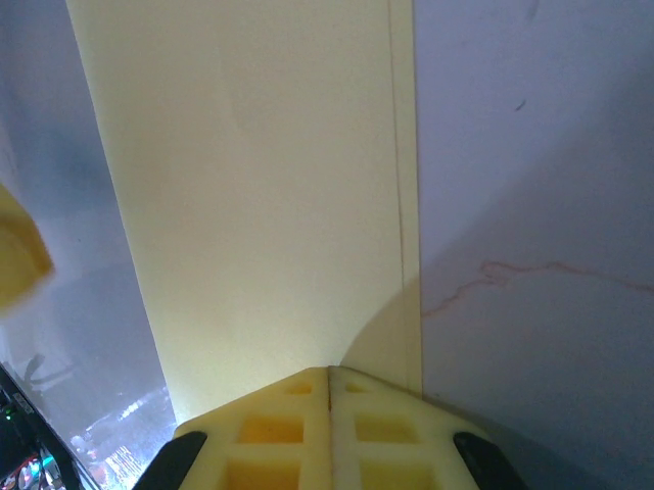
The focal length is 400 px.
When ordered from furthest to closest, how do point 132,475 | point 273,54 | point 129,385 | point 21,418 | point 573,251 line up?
point 21,418 → point 132,475 → point 129,385 → point 273,54 → point 573,251

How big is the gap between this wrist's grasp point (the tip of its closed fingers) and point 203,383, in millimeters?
62

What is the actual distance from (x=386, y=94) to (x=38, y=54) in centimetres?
14.1

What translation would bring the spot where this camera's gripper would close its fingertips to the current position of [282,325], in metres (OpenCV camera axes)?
(-0.012, -0.014, 0.005)

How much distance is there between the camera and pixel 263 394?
0.253ft

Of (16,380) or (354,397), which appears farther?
(16,380)

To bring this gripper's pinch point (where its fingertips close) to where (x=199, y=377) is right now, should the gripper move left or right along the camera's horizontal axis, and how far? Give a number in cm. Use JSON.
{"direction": "left", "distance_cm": 4.4}

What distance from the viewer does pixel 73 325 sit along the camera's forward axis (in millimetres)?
218

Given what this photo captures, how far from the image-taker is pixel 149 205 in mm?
122

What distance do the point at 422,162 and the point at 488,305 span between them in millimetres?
25

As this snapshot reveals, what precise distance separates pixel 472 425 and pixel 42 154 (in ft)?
0.614

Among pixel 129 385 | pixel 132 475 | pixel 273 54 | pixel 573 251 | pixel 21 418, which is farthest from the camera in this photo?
pixel 21 418

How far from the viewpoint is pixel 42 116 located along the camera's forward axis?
0.155 metres

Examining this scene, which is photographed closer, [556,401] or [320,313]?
[556,401]

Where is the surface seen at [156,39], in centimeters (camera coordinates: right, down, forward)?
(-4.0, -4.9, 9.5)

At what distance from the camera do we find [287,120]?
0.255ft

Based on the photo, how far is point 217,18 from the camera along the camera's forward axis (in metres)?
0.081

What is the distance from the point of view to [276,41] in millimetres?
73

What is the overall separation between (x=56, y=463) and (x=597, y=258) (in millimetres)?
477

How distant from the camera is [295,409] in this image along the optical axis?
7.2 cm

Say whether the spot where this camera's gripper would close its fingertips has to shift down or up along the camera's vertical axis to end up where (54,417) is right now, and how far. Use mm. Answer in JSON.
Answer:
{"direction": "down", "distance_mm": 115}

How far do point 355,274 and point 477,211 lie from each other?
2.8cm

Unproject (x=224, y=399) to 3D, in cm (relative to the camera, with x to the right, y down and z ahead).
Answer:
(-3.3, 5.1, 13.1)

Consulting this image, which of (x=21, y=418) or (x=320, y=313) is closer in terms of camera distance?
(x=320, y=313)

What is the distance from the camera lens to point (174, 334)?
0.139 meters

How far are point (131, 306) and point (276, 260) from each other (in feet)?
0.307

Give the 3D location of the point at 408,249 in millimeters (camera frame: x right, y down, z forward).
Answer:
(14, 1, 70)
